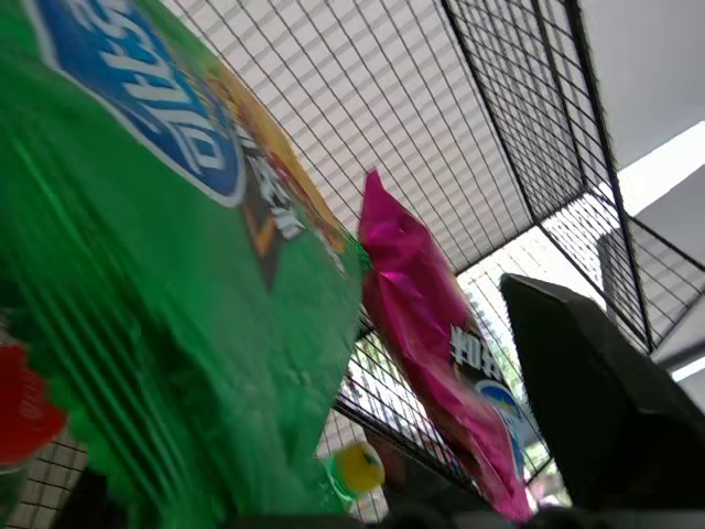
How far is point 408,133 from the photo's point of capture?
498mm

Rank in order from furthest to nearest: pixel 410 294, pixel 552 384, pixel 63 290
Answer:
1. pixel 410 294
2. pixel 552 384
3. pixel 63 290

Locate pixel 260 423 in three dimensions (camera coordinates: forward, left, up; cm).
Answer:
(6.4, 1.3, -2.3)

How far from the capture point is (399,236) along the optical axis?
27.4 cm

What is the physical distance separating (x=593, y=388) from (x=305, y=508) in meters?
0.050

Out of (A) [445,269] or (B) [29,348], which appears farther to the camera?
(A) [445,269]

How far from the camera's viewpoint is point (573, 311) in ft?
0.257

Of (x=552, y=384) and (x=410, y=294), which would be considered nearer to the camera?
(x=552, y=384)

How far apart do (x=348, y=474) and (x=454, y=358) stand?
9.9 cm

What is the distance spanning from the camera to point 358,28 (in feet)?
1.351

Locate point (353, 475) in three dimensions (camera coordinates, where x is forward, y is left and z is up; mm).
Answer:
(260, -1, -126)

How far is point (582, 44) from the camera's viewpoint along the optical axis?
0.157 metres

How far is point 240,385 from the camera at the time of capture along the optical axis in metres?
0.064

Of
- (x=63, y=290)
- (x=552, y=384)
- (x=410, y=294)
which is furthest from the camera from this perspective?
(x=410, y=294)

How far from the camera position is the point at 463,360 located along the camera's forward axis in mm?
237

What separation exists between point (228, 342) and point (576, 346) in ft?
0.192

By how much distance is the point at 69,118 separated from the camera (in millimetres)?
63

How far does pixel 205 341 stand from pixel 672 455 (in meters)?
0.070

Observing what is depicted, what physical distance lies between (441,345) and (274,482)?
0.179 m

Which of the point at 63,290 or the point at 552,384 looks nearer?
the point at 63,290

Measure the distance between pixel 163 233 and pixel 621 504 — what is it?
83 mm

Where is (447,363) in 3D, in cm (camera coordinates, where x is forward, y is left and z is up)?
(22.5, -5.0, -5.1)

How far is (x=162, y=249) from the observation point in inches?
2.56
